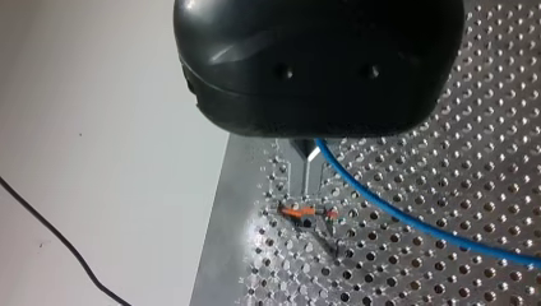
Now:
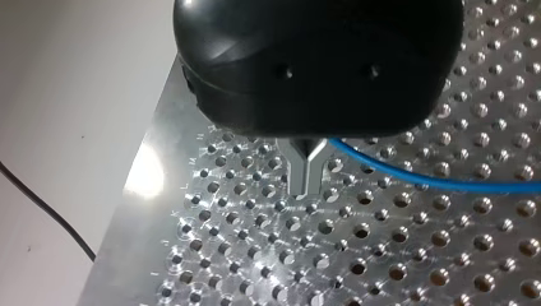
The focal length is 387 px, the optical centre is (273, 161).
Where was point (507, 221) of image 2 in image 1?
out of view
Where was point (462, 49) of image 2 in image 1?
[432, 212]
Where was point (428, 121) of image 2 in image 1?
[407, 271]
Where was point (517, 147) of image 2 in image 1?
[462, 298]
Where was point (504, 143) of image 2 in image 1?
[454, 294]
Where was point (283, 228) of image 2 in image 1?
out of view
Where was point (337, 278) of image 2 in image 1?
out of view
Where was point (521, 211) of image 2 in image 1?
out of view
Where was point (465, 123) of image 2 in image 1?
[430, 275]
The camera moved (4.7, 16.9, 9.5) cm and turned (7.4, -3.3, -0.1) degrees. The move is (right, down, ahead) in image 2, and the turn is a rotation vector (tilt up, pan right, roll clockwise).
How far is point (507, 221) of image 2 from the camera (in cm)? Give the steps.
Same point in image 1: out of view, so can't triangulate
Estimated depth ≈ 20.1 cm
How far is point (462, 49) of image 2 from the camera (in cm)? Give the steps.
Same point in image 1: (432, 212)
Lens distortion: small
Corrected for the turn = (432, 212) rotated by (-7.4, 3.3, 0.1) degrees = (463, 266)
Parallax in y = 266 − 49 = 217 px
Pixels from centre = 266 − 161 = 105 px
Depth = (focal length × move down − pixels from centre × move ahead) ÷ parallax = (387 × 16.9 − 105 × 9.5) ÷ 217 = (6540.3 − 997.5) ÷ 217 = 5542.8 ÷ 217 = 25.5 cm
